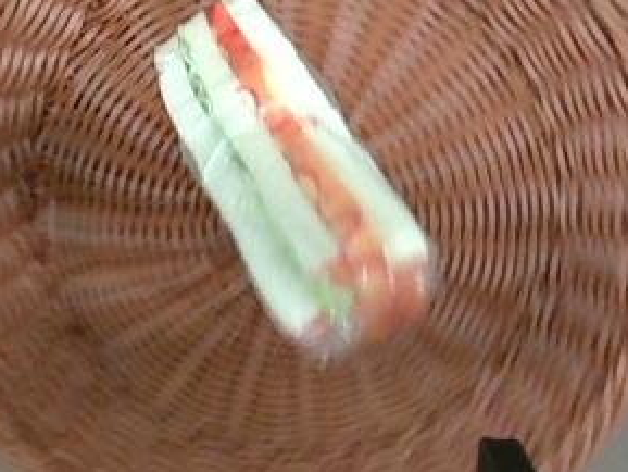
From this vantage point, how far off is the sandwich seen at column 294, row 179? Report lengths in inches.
10.1
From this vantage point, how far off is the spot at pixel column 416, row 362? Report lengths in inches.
14.3
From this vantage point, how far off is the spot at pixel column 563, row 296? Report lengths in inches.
13.7
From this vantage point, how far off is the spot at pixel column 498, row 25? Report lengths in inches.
13.1
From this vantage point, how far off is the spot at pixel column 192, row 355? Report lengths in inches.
14.3
